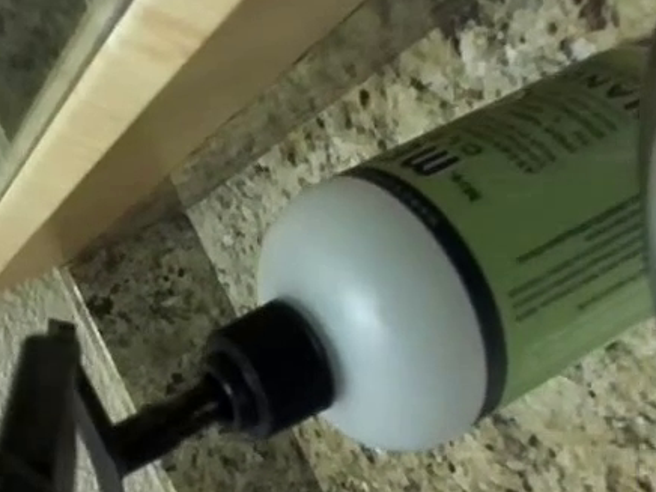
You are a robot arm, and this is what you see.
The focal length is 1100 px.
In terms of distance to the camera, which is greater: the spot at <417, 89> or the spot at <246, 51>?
The spot at <417, 89>.
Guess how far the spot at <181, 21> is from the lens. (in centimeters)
About 20.4 cm.
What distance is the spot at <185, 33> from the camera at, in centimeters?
About 20.8 cm.
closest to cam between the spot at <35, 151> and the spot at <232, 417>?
The spot at <232, 417>.
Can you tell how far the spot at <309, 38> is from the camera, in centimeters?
About 26.8 cm.
